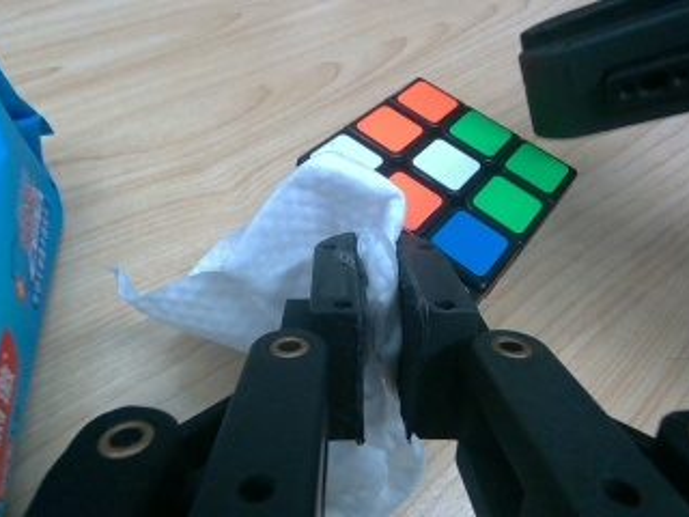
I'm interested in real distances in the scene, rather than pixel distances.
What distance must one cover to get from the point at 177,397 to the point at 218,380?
0.012 meters

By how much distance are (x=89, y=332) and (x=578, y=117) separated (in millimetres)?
152

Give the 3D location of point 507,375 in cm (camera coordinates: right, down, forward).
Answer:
(2.1, 1.5, 6.2)

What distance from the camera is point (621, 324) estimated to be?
0.173 metres

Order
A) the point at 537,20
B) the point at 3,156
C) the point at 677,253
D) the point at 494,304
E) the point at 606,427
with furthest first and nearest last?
the point at 537,20, the point at 677,253, the point at 494,304, the point at 3,156, the point at 606,427

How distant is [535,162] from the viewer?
135 mm

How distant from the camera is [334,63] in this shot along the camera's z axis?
23.9 centimetres

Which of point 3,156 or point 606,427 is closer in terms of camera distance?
point 606,427

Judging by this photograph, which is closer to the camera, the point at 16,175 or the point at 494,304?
the point at 16,175

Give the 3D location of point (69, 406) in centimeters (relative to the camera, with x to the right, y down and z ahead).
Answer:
(-7.7, 4.2, 12.8)

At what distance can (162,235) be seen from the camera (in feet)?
0.541

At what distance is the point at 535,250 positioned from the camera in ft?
0.614

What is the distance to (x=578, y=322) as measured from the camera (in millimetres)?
171

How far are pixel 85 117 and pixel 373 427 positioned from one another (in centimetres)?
17.9

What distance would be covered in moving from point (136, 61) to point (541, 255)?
202 mm

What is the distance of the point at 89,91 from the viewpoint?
202 mm

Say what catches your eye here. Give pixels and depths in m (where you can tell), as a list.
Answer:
- puzzle cube (455, 179): 0.129 m
- white wet wipe (304, 253)

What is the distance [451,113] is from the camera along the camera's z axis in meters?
0.137
